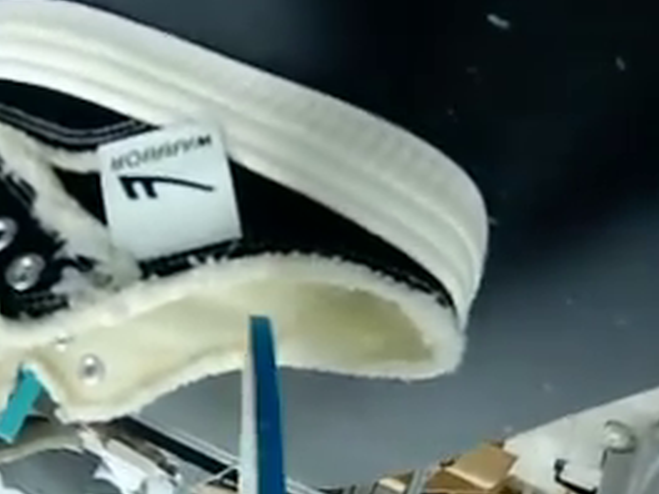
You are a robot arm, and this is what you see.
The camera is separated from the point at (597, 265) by 165 mm.
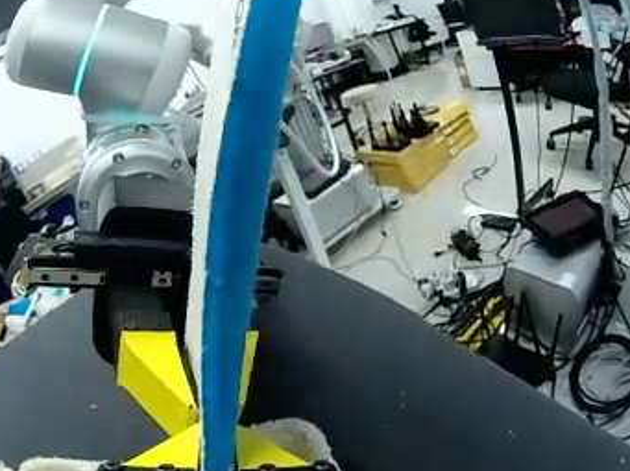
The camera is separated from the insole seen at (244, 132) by 55 mm.
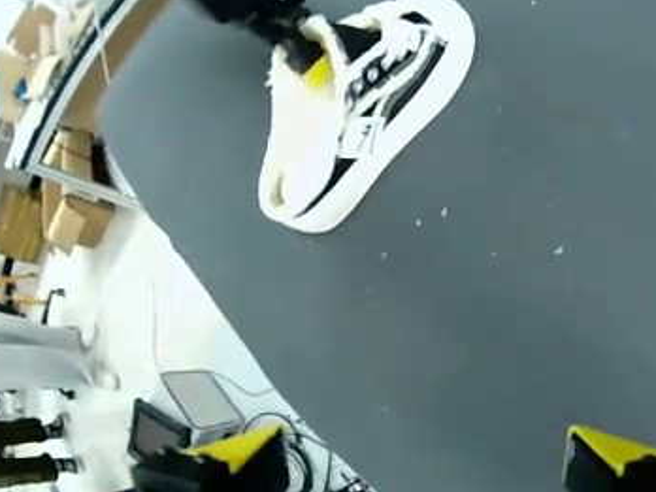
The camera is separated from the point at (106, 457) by 1678 mm.
